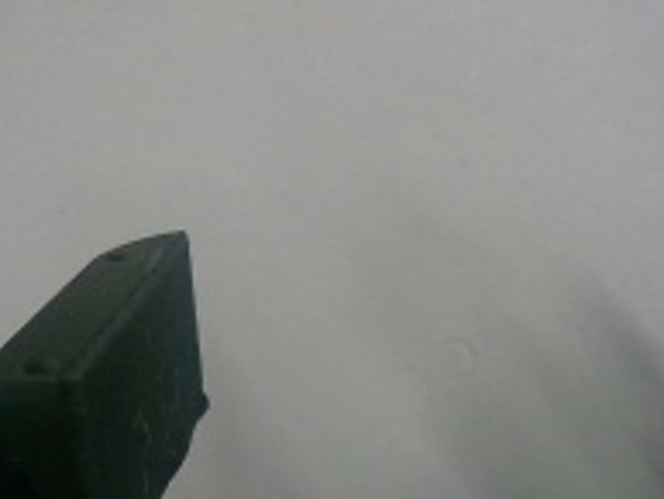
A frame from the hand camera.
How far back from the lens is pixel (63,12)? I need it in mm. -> 190mm.
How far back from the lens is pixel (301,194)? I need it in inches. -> 6.0in.
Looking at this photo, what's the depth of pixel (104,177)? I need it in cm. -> 16.8cm.
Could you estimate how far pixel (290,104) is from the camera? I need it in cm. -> 16.0cm.
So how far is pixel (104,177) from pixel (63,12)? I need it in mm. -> 50mm.
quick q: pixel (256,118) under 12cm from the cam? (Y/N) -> N.
